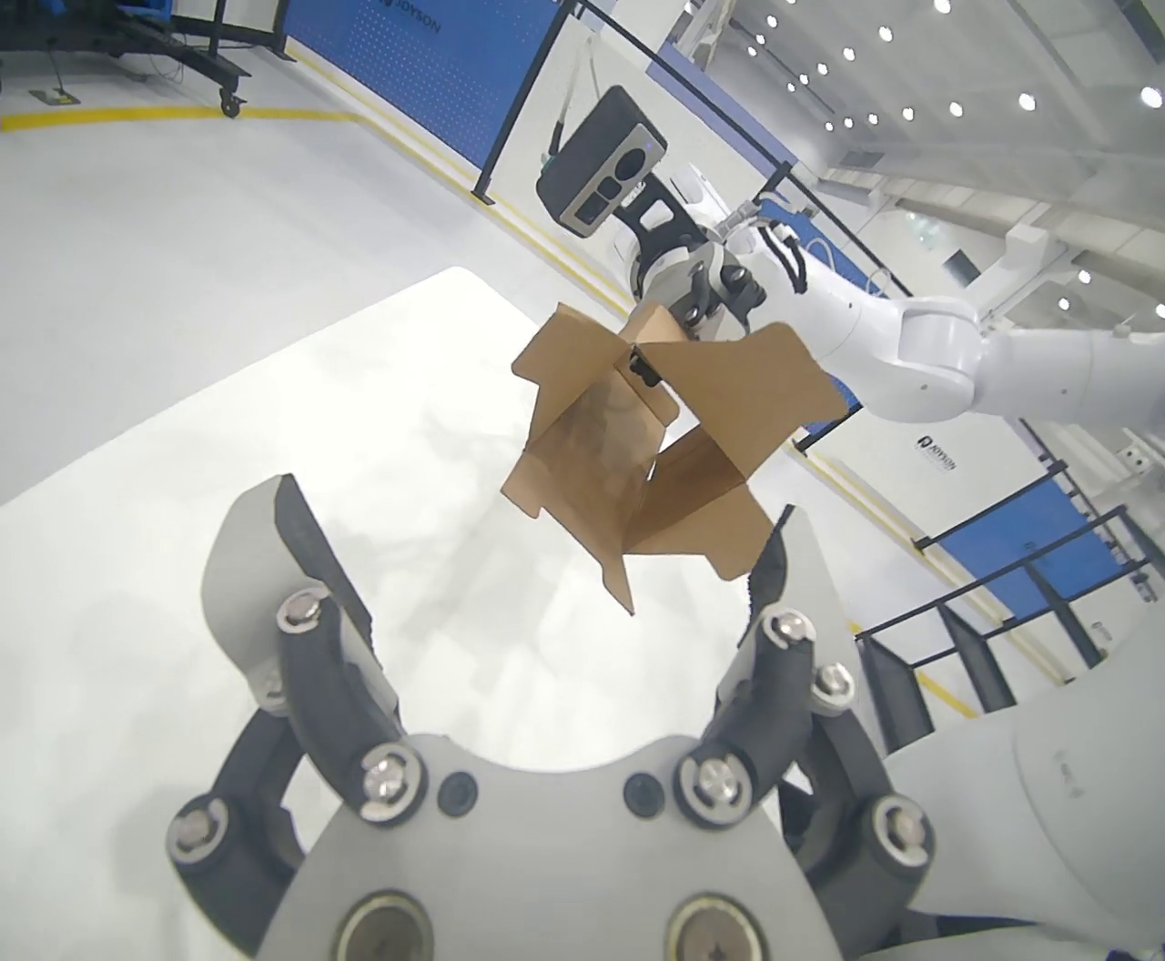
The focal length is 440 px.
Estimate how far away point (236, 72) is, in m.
1.726
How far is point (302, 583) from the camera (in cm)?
8.2
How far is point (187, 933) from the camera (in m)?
0.152
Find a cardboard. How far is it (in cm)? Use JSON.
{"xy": [592, 465], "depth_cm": 26.1}
